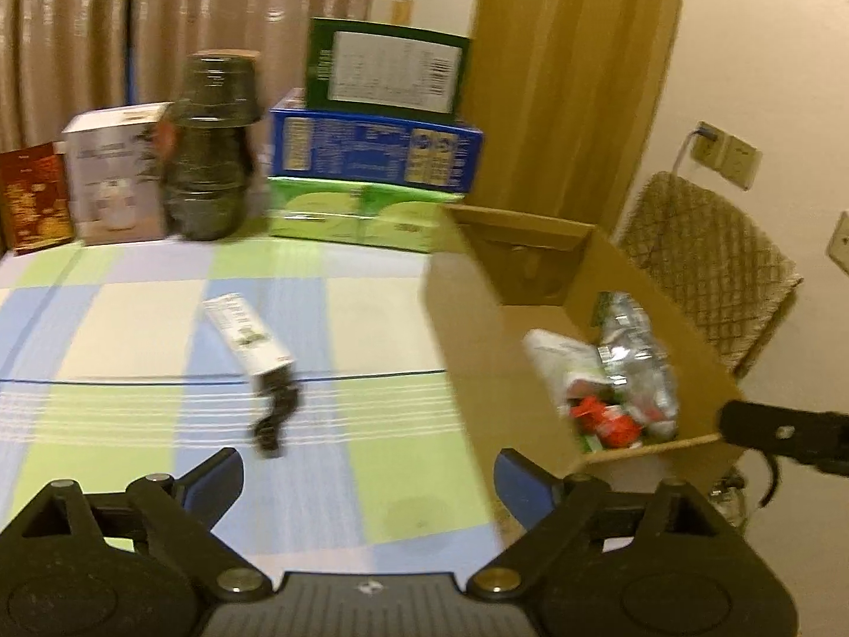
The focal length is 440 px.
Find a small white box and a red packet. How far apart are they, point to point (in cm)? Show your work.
Small white box: pixel (249, 338), depth ≈ 39.6 cm
Red packet: pixel (605, 423), depth ≈ 33.1 cm
Gap across the image ≈ 32.0 cm
Depth gap = 39.6 − 33.1 = 6.5 cm
Straight-line distance = √(gap across the image² + depth gap²) = √(32.0² + 6.5²) = 32.7 cm
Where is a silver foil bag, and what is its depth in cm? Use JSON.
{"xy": [635, 355], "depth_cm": 37.3}
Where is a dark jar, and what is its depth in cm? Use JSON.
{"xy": [214, 155], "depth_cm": 49.0}
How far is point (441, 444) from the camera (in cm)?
36.5
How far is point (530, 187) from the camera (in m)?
0.809
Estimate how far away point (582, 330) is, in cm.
50.8
